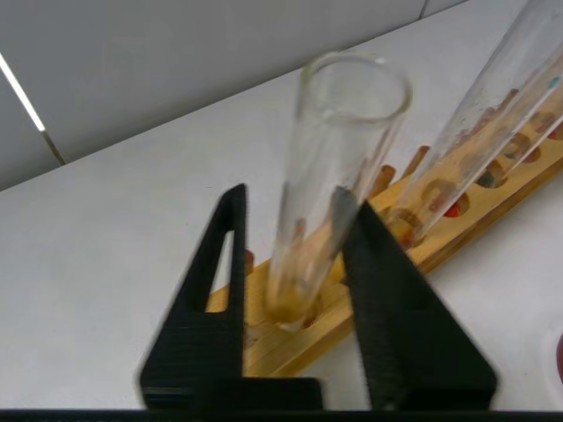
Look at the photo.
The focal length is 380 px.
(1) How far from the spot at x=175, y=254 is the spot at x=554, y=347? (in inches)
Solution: 9.5 inches
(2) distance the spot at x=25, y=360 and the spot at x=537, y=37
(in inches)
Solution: 10.6 inches
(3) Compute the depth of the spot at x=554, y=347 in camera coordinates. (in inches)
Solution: 9.3 inches
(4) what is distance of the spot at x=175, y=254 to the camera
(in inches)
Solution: 9.9 inches
